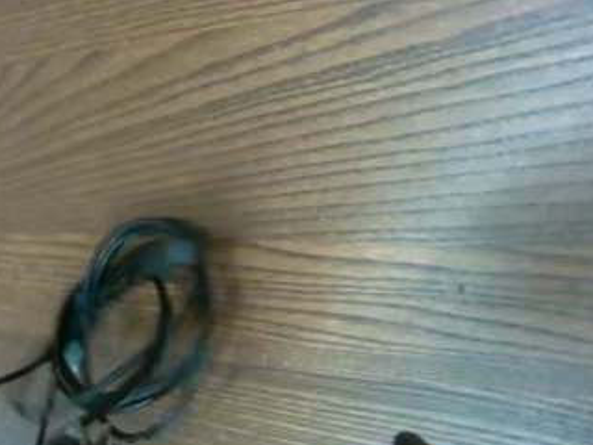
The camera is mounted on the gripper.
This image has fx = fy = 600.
Input: what depth is the spot at pixel (165,84) at
A. 8.6 inches
B. 23.0 inches
C. 14.1 inches
D. 5.3 inches
Output: C
Input: Now find how far the spot at pixel (165,84) is from the spot at pixel (126,314).
A. 5.8 inches
B. 12.4 inches
C. 55.8 inches
D. 26.3 inches
Output: A
Input: Checking: how far is the spot at pixel (540,127) from the spot at pixel (225,91)?
A. 12.7 inches
B. 6.5 inches
Output: B
Input: Please verify whether the lens is less than 9 inches from the spot at pixel (93,358).
A. Yes
B. No
Output: B
Input: the camera and the spot at pixel (182,203) less than 20 inches apart?
A. No
B. Yes
Output: B
Input: Please identify which of the spot at pixel (540,127) and the spot at pixel (126,314) is nearest the camera.
A. the spot at pixel (540,127)
B. the spot at pixel (126,314)
Output: A
Input: Tell me the distance from the viewpoint to the spot at pixel (225,91).
A. 8.9 inches
B. 13.5 inches
Output: B
